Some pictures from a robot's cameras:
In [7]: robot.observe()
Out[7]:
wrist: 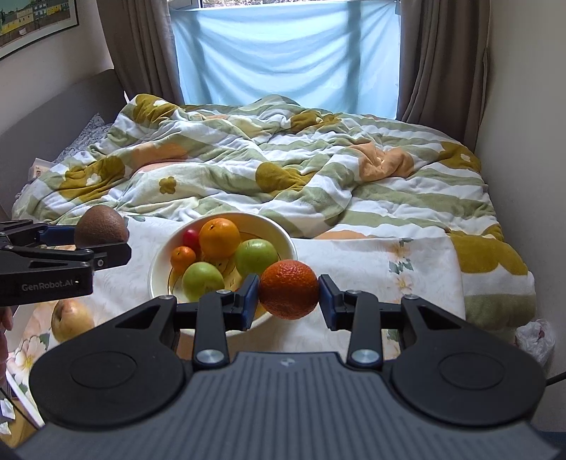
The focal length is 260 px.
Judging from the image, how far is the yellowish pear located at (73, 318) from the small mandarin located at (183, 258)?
~18 cm
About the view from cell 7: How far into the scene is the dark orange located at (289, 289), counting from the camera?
~12 cm
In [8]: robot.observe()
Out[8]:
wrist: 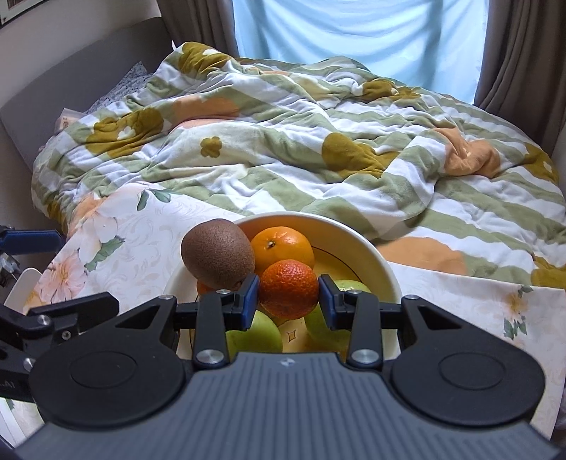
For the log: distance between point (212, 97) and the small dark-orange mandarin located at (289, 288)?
~78 cm
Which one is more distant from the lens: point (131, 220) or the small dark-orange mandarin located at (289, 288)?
Point (131, 220)
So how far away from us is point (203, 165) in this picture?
~65 cm
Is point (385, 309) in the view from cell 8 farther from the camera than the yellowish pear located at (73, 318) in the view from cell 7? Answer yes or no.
No
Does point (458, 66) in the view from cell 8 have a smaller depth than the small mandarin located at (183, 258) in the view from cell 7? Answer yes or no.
No
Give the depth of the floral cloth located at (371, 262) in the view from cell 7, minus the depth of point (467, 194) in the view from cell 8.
-19 cm
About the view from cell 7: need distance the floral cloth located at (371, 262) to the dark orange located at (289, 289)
~25 cm
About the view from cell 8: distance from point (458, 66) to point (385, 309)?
~134 cm
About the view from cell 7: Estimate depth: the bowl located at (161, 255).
~33 cm
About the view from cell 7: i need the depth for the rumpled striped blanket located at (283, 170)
~76 cm
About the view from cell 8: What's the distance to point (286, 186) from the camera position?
~57 cm
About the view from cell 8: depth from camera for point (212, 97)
~75 cm
